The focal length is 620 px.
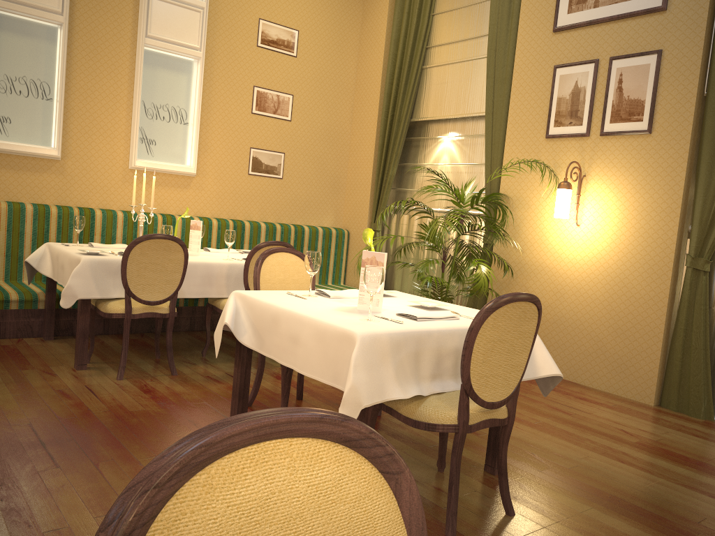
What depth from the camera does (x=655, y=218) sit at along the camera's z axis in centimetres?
461

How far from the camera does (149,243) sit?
12.9 feet

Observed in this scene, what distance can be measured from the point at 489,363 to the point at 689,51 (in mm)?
3376

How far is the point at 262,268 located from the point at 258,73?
145 inches

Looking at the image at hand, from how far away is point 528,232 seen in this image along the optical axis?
5473mm

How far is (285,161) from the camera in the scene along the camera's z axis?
698 cm

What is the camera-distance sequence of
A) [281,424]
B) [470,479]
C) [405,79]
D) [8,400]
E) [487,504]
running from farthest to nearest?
[405,79] → [8,400] → [470,479] → [487,504] → [281,424]

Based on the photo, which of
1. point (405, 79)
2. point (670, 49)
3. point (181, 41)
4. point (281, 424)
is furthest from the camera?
point (405, 79)

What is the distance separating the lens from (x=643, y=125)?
4.68 meters

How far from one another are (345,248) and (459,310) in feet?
14.3

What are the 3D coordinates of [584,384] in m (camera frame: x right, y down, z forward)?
(1.84, 0.94, 5.02)

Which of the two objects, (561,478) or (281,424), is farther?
(561,478)

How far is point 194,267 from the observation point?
14.6ft

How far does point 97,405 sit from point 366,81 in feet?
16.7

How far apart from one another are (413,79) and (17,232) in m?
4.18

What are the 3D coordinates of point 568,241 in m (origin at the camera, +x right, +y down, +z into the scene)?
(1.76, -0.22, 5.16)

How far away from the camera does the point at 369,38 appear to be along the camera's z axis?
7.28 metres

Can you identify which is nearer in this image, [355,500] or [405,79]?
[355,500]

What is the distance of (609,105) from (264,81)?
357 cm

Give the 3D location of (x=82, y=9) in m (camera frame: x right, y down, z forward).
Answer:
(-2.45, -2.30, 5.50)

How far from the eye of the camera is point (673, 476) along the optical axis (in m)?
3.21

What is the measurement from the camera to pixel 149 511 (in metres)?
0.58

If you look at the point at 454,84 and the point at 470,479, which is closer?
the point at 470,479
